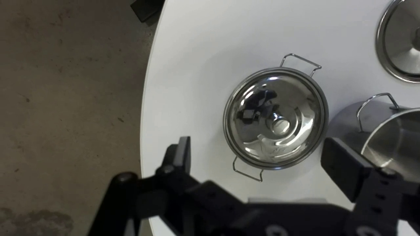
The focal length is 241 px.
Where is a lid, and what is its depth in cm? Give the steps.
Pixel: (249, 134)
Edges: (223, 118), (328, 118)
Size in the image = 328 - 223 = 105 px
Actual size ≈ 9.5 cm
Distance from the camera = focal length × actual size / size in the image = 241 × 9.5 / 105 = 21.8 cm
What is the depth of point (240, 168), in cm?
28.5
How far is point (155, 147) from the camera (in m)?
0.28
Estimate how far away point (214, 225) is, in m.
0.08
